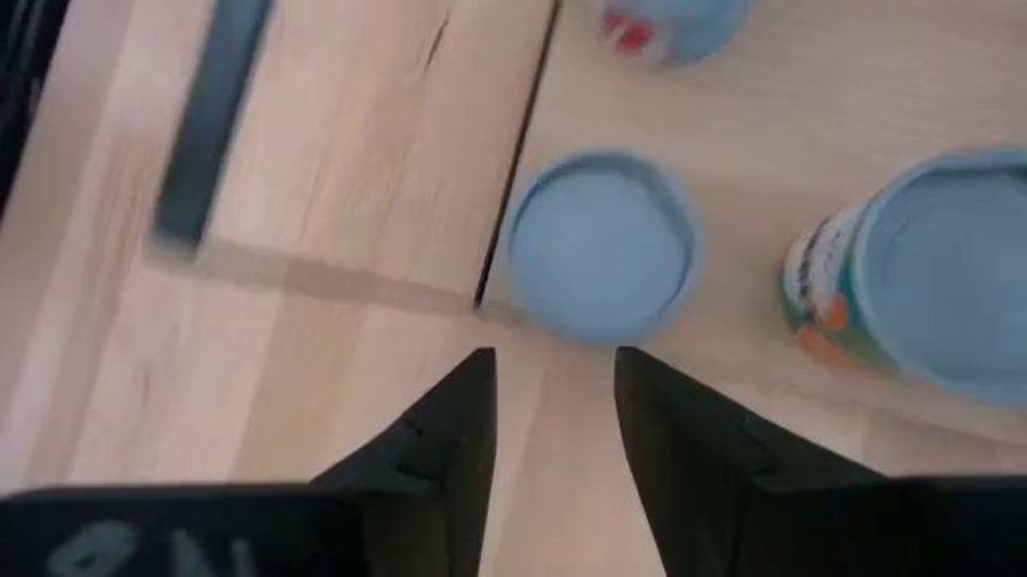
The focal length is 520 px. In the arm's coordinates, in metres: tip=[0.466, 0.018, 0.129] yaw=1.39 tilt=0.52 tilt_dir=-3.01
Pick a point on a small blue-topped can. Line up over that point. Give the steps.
Small blue-topped can: pixel (602, 247)
Going straight down, the gripper lands at: (583, 367)
Error right in the image ≈ 0.008 m
Error up in the image ≈ 0.038 m
Image right, in the arm's axes = (cos(yaw), sin(yaw)) = (cos(1.39), sin(1.39)) = (0.180, 0.984)
Image up, in the arm's axes = (-sin(yaw), cos(yaw)) = (-0.984, 0.180)
Move = error right × image right + error up × image up = 0.008 × (0.180, 0.984) + 0.038 × (-0.984, 0.180) = (-0.036, 0.015) m
Goal = tip + move = (0.466, 0.018) + (-0.036, 0.015) = (0.430, 0.033) m
Length of the move = √((-0.036)² + 0.015²) = 0.039 m
Lined up before moving (within 0.02 m)? 0.039 ≥ 0.02, so no
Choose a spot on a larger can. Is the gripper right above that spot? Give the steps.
Larger can: pixel (939, 265)
Going straight down, the gripper lands at: (583, 367)
Error right in the image ≈ 0.091 m
Error up in the image ≈ 0.027 m
Image right, in the arm's axes = (cos(yaw), sin(yaw)) = (cos(1.39), sin(1.39)) = (0.180, 0.984)
Image up, in the arm's axes = (-sin(yaw), cos(yaw)) = (-0.984, 0.180)
Move = error right × image right + error up × image up = 0.091 × (0.180, 0.984) + 0.027 × (-0.984, 0.180) = (-0.010, 0.094) m
Goal = tip + move = (0.466, 0.018) + (-0.010, 0.094) = (0.456, 0.112) m
Length of the move = √((-0.010)² + 0.094²) = 0.095 m
Lined up (within 0.02 m)? 0.095 ≥ 0.02, so no
